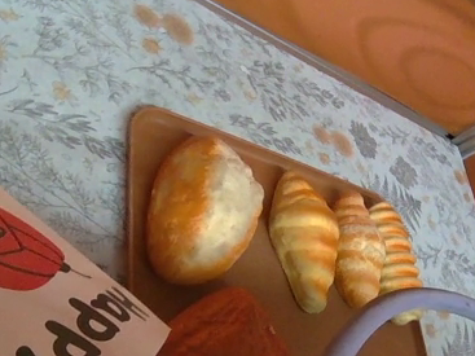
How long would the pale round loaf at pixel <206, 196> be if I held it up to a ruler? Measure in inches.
5.0 in.
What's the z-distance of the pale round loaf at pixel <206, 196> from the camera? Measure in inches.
15.6 in.
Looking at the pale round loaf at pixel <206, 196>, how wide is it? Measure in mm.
91 mm.
